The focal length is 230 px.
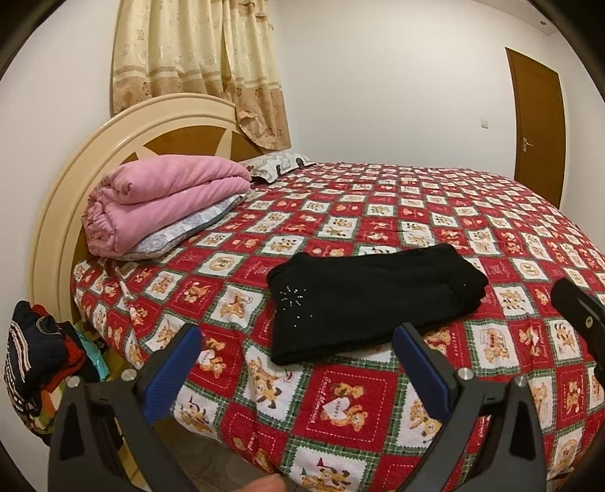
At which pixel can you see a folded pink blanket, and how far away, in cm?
[166,197], 52.9 cm

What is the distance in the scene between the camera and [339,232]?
52.4cm

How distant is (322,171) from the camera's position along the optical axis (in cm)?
120.7

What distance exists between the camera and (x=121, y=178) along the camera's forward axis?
41.9 centimetres

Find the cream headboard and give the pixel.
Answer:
(68, 197)

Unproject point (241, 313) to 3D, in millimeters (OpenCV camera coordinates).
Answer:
(-81, 82, 329)

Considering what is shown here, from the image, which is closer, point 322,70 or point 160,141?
point 160,141

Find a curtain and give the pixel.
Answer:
(197, 57)

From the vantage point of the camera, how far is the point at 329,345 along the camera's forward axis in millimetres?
238

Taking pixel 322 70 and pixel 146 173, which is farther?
pixel 322 70

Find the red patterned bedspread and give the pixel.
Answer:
(473, 227)

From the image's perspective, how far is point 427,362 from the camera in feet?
0.244

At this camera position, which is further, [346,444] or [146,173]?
[146,173]

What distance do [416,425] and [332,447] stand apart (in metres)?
0.089

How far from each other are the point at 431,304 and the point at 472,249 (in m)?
0.276

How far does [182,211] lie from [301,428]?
0.572 m

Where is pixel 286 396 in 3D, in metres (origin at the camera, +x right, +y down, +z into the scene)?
(-0.011, 0.150, 0.220)

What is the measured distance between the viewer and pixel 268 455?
17.1 cm

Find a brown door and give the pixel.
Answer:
(537, 121)

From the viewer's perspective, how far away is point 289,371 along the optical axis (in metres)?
0.245

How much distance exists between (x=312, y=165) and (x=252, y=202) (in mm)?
794

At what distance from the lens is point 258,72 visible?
129.8 centimetres
